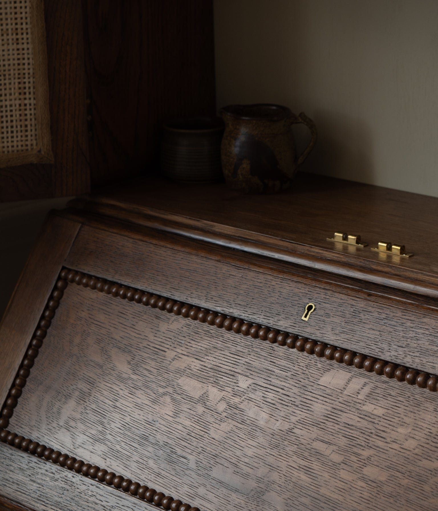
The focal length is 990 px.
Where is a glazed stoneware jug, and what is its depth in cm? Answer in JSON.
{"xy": [261, 146], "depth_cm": 121.2}
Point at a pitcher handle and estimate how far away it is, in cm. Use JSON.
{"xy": [312, 133], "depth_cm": 124.6}
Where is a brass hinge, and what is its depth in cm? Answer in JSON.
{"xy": [392, 249], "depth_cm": 103.7}
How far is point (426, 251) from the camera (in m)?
1.044
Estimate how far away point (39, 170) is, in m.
1.190
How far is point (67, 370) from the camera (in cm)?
114.3
